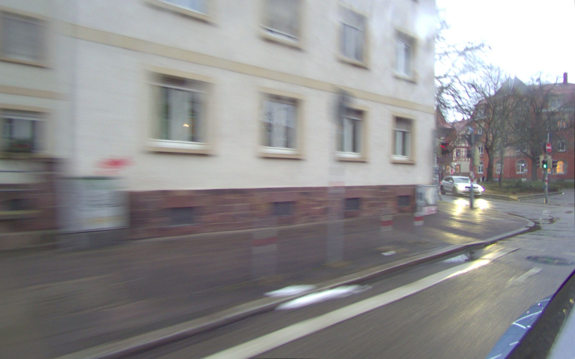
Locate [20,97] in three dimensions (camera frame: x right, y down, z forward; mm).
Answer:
(-8586, -2473, 9708)

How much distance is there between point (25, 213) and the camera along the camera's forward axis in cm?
516

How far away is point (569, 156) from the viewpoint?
54.5 metres

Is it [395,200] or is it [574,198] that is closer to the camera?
[395,200]

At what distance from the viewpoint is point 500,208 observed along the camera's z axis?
605 inches

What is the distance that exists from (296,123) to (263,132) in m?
1.11

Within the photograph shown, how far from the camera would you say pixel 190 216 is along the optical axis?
682cm

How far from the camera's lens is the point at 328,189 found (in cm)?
894

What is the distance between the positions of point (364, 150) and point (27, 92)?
446 inches

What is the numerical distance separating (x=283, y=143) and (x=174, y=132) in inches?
121

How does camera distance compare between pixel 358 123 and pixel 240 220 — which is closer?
pixel 240 220

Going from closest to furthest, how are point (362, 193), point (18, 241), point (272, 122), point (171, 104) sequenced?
point (18, 241) → point (171, 104) → point (272, 122) → point (362, 193)

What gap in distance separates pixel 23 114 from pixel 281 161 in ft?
29.2

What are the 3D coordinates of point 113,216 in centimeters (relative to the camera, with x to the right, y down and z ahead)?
(-322, 74, 563)

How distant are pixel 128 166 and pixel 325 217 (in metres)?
5.45

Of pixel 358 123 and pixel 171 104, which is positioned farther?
pixel 358 123

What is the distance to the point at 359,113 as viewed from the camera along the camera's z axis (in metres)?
9.94

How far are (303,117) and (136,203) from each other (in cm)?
481

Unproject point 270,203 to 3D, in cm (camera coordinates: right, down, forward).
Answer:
(-34, 70, 787)

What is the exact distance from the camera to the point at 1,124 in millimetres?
9623

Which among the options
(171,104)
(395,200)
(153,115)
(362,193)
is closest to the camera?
(153,115)

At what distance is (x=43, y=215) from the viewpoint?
5383mm

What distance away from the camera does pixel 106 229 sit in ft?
18.2
